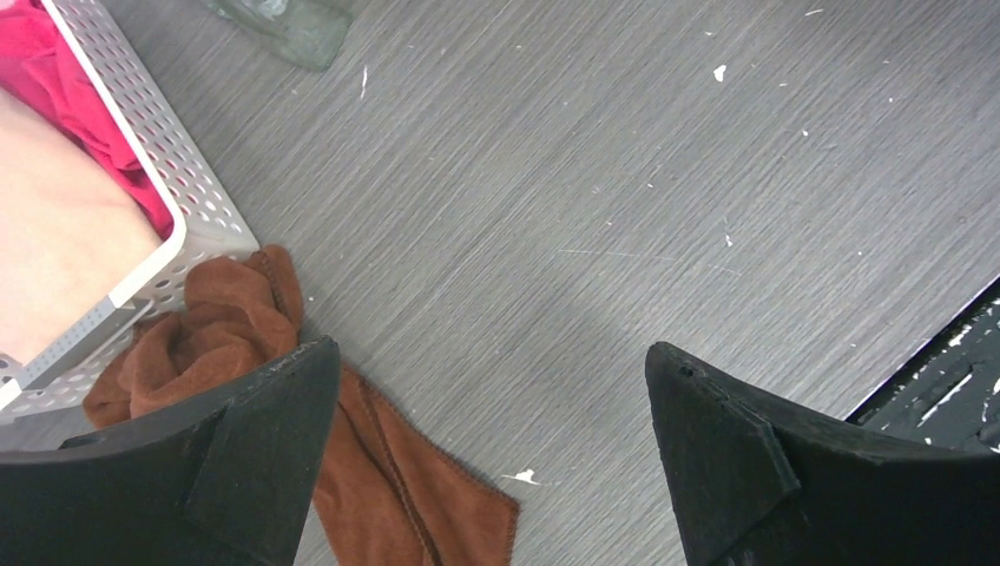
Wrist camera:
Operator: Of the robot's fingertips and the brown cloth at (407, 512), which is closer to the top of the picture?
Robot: the robot's fingertips
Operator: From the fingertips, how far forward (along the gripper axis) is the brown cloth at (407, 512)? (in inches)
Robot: 0.5 in
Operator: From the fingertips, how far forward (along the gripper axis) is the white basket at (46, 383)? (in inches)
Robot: 2.8 in
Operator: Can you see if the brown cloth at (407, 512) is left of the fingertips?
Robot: yes
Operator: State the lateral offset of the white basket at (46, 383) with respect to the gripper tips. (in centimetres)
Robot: left: 27.5 cm
